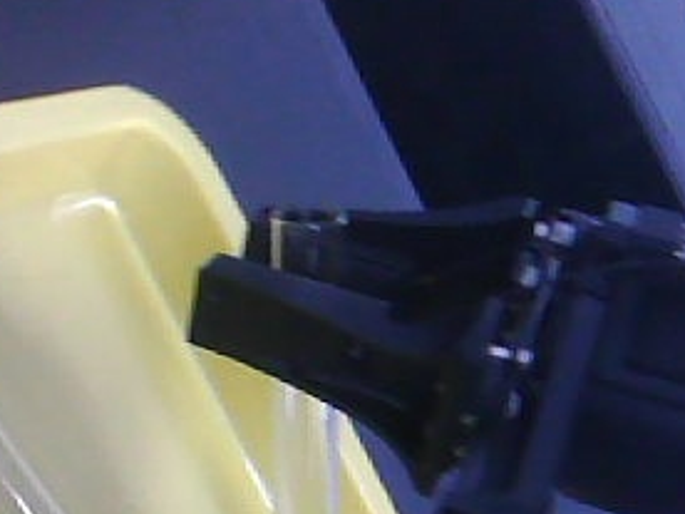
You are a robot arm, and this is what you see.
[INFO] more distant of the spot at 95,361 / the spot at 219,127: spot at 219,127
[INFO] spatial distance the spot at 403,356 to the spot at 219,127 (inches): 10
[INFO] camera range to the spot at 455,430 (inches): 10
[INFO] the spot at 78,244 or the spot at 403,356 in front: spot at 403,356
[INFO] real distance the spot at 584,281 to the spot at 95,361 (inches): 7
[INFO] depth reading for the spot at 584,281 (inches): 11
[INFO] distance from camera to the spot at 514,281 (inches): 11
